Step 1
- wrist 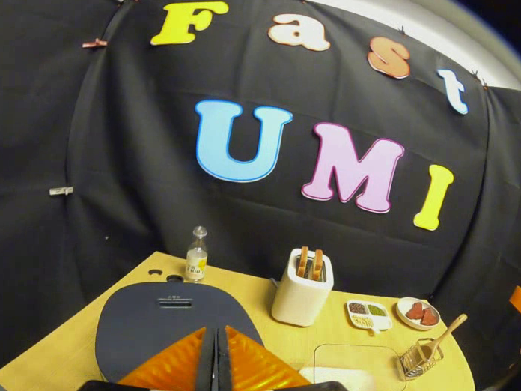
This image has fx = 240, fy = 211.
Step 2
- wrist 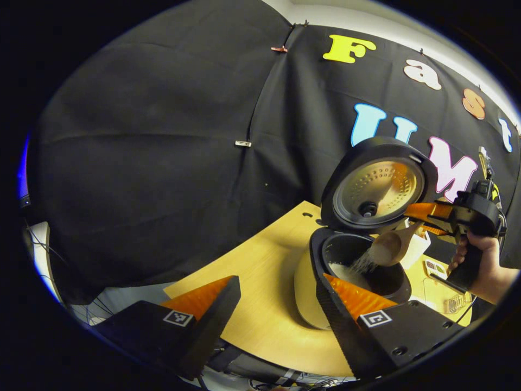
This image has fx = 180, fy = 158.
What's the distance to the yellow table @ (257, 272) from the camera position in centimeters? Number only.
39.8
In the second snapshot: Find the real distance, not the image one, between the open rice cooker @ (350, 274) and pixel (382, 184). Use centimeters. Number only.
26.5
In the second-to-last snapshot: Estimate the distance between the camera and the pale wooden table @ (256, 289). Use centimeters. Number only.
71.3
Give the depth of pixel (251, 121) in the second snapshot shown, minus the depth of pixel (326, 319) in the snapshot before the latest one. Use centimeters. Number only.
30.0
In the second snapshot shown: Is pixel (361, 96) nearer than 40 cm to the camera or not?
no
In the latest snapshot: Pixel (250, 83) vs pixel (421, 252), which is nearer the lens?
pixel (421, 252)
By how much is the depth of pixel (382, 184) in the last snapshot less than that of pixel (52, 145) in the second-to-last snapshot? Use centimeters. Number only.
34.7
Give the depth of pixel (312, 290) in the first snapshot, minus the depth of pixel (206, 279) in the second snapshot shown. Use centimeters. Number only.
18.7
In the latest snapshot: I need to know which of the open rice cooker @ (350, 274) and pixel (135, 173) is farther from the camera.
pixel (135, 173)
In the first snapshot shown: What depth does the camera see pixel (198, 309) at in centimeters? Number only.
31.1
